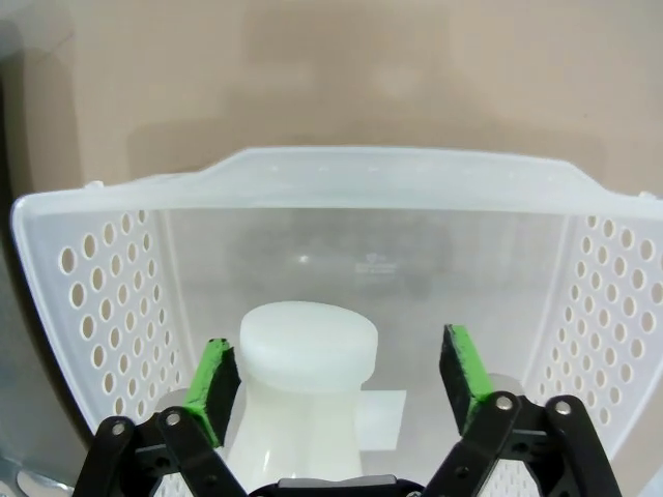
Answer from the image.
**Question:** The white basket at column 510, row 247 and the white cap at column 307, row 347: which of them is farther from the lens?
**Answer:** the white basket

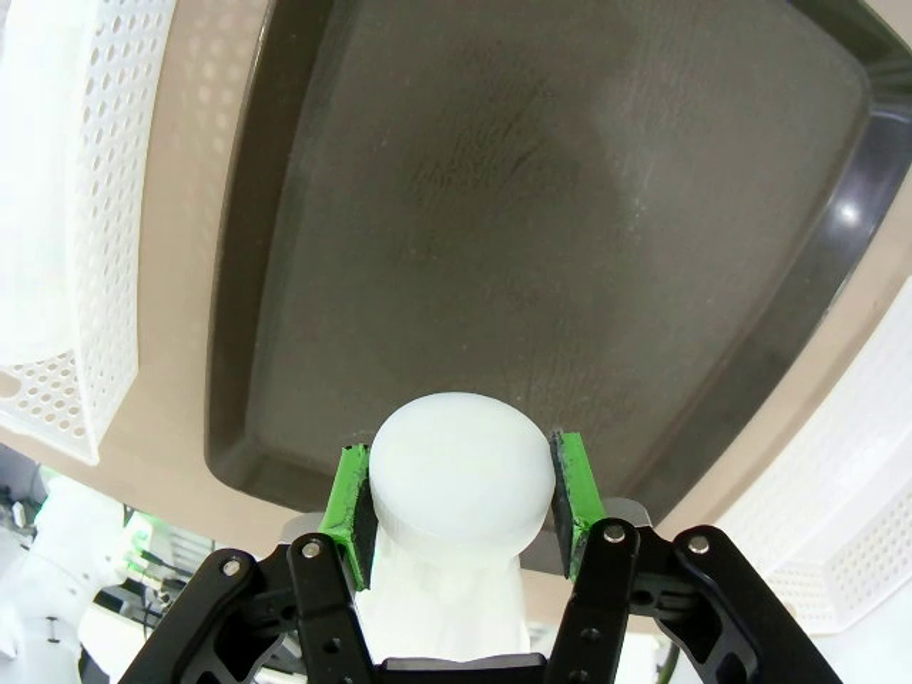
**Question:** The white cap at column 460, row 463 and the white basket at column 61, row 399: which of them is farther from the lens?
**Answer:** the white basket

